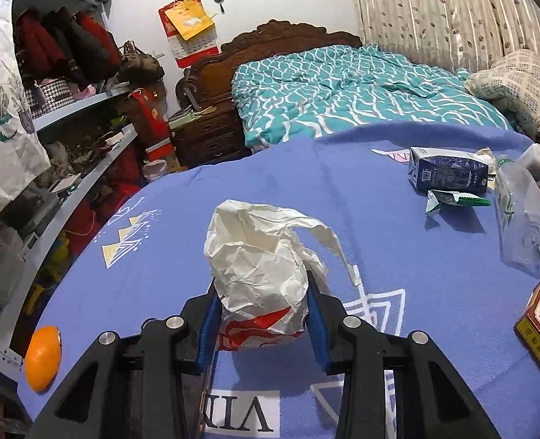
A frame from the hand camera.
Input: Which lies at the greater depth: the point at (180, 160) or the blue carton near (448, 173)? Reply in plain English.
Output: The point at (180, 160) is further.
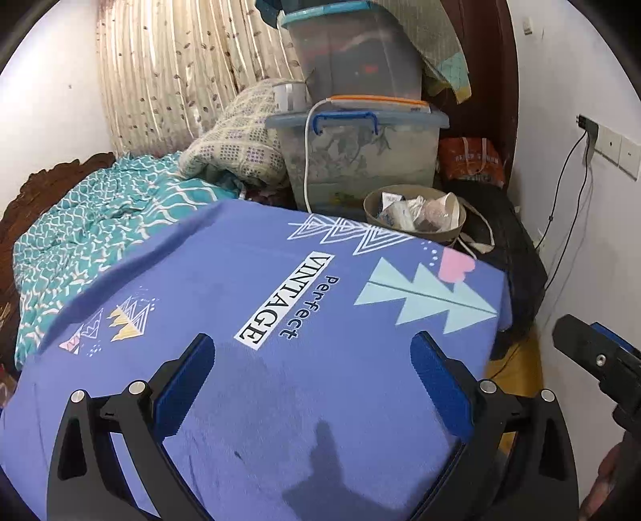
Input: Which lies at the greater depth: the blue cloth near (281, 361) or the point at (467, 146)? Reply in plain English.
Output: The point at (467, 146) is further.
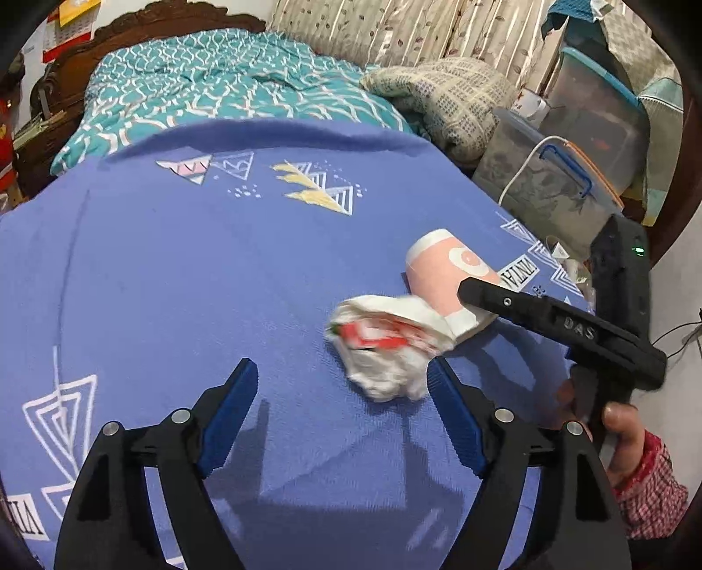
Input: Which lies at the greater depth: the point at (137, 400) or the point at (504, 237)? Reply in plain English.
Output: The point at (504, 237) is further.
